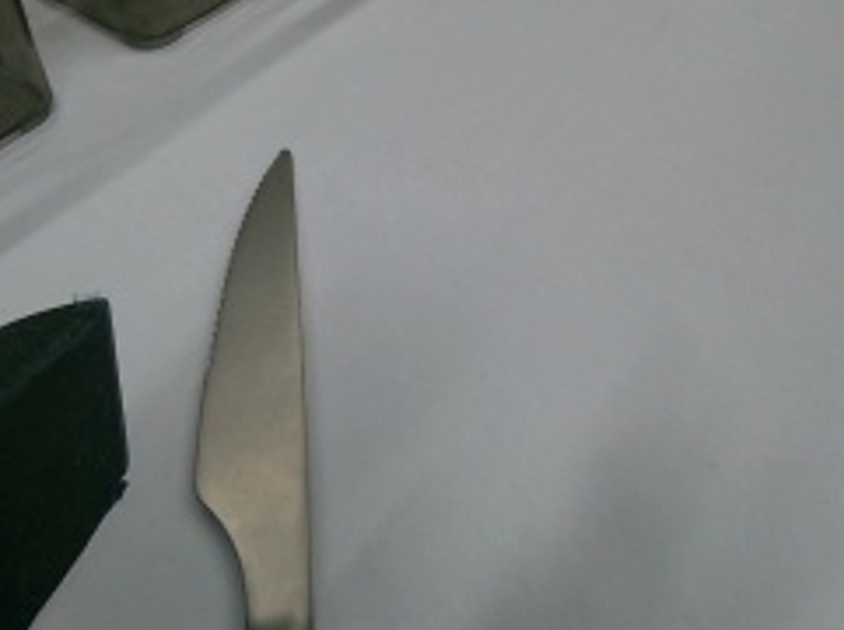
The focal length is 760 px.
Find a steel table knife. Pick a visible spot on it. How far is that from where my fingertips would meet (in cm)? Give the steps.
Where the fingertips would meet: pixel (488, 327), depth ≈ 11.4 cm
Steel table knife: pixel (267, 365), depth ≈ 16.1 cm
Ahead = object depth - fingertip depth = 16.1 - 11.4 = 4.7 cm
Right of the fingertips ≈ -4.3 cm
Down from the fingertips ≈ 1.1 cm
Distance = √(ahead² + right² + down²) = √(4.7² + (-4.3)² + 1.1²) = 6.5 cm
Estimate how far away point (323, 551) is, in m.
0.140
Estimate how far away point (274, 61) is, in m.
0.232
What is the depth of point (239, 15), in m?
0.245
